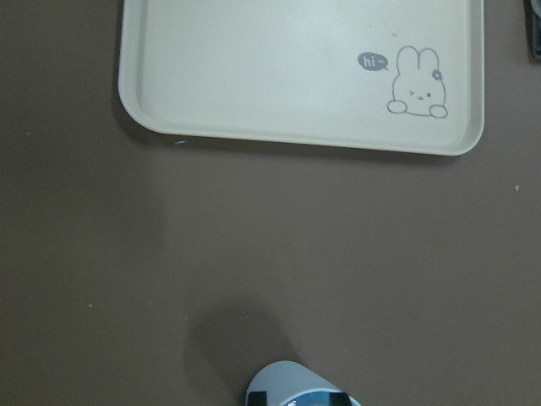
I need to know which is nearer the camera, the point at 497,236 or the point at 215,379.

The point at 215,379.

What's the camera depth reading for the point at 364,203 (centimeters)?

33.2 cm.

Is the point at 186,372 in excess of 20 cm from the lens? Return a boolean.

True

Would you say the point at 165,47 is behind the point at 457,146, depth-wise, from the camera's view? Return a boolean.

False

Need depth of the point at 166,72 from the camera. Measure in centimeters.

29.8 cm.

